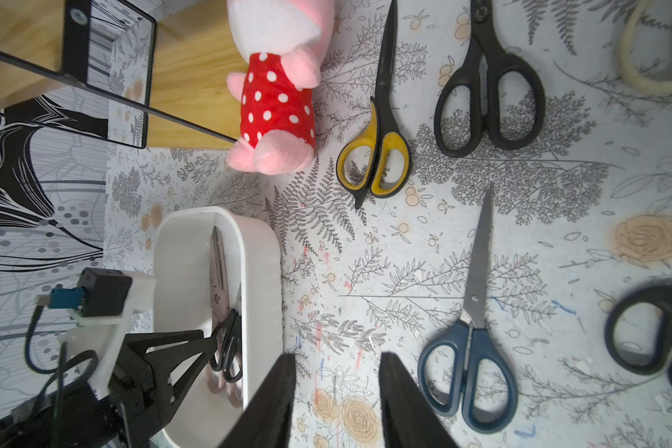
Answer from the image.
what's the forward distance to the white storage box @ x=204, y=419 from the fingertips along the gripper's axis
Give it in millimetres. 108 mm
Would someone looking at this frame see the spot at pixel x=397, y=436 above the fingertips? no
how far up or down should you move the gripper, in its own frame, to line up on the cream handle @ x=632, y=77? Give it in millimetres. 95 mm up
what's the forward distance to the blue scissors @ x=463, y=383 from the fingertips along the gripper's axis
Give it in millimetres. 60 mm
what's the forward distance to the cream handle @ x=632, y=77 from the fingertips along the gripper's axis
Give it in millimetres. 115 mm
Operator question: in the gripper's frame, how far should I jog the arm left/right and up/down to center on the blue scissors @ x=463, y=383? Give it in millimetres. 97 mm right, 101 mm down
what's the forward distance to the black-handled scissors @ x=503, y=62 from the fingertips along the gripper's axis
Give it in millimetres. 151 mm
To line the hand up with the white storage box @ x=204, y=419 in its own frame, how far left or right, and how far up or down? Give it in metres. 0.161 m left, 0.243 m down
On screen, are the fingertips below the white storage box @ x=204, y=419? no
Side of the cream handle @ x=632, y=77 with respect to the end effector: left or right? right
